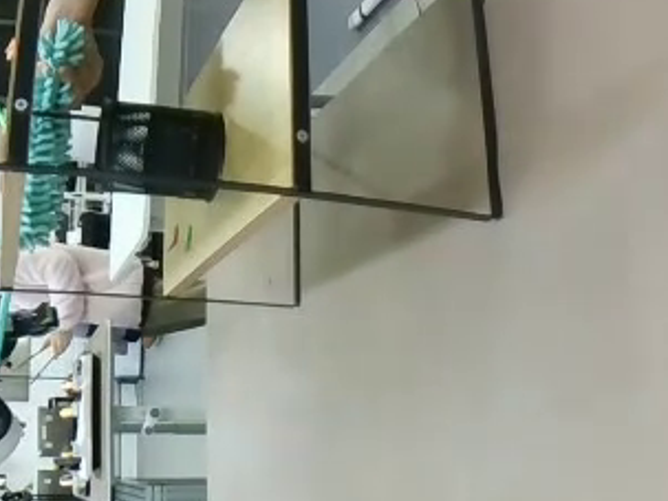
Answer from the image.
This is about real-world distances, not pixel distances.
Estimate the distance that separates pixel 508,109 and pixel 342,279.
0.304 m
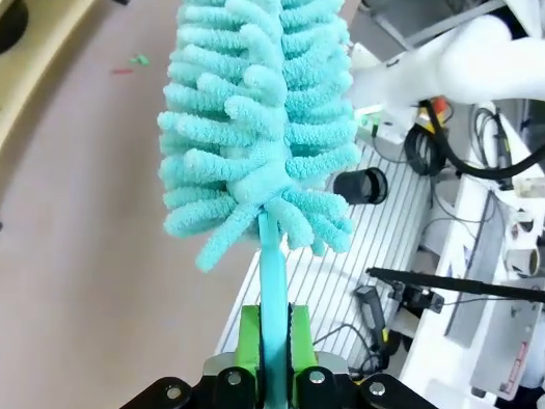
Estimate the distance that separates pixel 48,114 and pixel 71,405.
0.446 m
